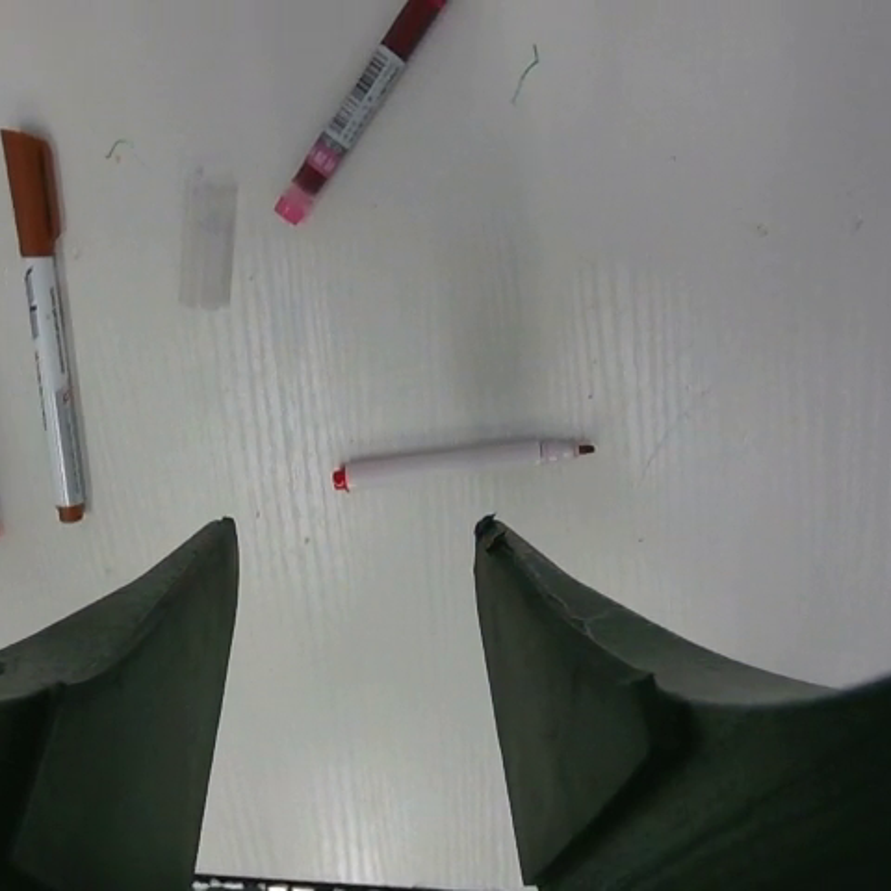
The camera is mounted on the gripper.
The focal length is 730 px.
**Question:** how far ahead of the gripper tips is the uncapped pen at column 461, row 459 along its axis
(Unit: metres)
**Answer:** About 0.071 meters

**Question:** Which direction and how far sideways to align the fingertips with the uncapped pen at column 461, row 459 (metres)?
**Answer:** 0.035 meters right

